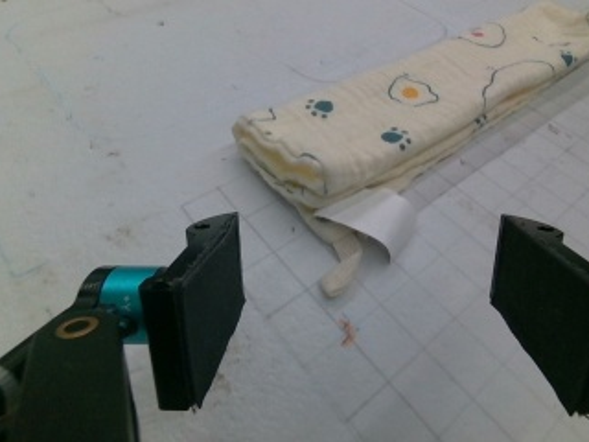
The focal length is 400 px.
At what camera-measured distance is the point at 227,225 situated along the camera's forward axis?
3.79 inches

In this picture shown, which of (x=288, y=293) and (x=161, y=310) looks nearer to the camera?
(x=161, y=310)

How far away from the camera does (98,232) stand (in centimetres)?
18.5

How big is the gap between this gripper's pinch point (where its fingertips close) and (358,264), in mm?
58

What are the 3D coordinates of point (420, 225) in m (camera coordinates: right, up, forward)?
(0.061, -0.002, 0.187)

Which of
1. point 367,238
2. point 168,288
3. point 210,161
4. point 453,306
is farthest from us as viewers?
point 210,161

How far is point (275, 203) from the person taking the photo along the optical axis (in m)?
0.196

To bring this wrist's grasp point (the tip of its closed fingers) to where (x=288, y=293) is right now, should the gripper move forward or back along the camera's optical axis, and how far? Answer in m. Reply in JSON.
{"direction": "forward", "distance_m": 0.053}

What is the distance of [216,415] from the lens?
5.41 inches

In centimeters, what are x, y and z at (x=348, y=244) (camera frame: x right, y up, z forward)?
(2.4, -1.0, 17.4)

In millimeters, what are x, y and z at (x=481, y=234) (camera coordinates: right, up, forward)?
(90, -7, 184)

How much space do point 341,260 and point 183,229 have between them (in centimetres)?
7.3

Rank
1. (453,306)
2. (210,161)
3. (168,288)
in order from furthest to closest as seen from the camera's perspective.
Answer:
(210,161)
(453,306)
(168,288)

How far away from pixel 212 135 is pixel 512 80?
0.177 meters

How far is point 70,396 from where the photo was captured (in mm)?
53

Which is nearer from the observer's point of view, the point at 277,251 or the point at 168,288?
the point at 168,288

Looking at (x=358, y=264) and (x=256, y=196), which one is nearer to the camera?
(x=358, y=264)

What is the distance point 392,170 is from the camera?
0.629 ft

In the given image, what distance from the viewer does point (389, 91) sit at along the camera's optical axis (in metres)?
0.220

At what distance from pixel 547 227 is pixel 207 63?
242mm

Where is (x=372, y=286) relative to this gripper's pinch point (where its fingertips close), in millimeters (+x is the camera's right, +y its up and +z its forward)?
(14, -20, 55)

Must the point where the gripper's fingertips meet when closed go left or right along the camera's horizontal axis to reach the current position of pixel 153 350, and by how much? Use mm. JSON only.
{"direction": "left", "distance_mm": 44}

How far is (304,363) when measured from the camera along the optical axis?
0.485 feet

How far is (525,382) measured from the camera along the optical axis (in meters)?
0.142

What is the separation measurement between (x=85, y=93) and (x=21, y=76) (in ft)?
0.149

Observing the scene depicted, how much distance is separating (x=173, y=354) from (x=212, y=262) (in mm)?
19

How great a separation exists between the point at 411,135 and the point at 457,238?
0.178 feet
